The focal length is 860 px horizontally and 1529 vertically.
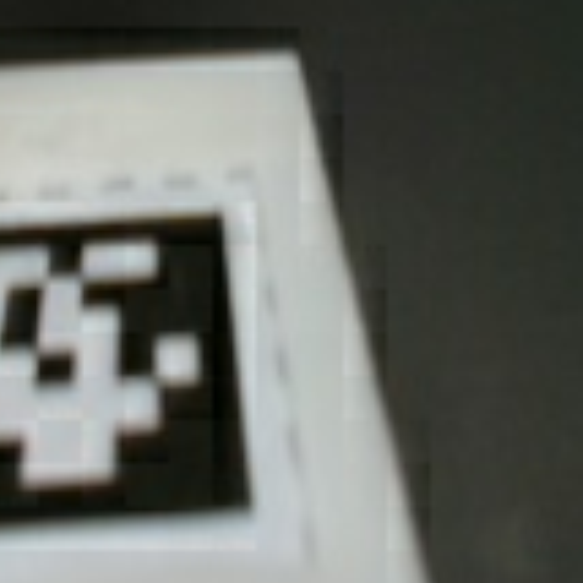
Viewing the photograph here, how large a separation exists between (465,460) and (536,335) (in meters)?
0.017

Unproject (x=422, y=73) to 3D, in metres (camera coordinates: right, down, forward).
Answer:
(0.020, -0.019, 0.136)

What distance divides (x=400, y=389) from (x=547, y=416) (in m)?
0.025

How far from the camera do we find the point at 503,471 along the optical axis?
0.156 m

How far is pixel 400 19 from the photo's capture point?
0.134 meters

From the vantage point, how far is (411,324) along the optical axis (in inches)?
5.80

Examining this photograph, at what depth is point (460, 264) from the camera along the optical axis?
145mm

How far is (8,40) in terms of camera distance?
13.0 cm

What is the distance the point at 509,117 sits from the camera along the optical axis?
0.139 m

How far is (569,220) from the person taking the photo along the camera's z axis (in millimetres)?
144

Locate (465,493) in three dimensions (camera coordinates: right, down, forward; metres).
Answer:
(0.030, 0.019, 0.156)

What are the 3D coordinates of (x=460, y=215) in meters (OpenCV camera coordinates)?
(0.027, -0.007, 0.143)

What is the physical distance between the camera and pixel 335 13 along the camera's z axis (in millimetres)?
133

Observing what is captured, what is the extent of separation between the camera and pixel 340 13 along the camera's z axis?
13.3 centimetres
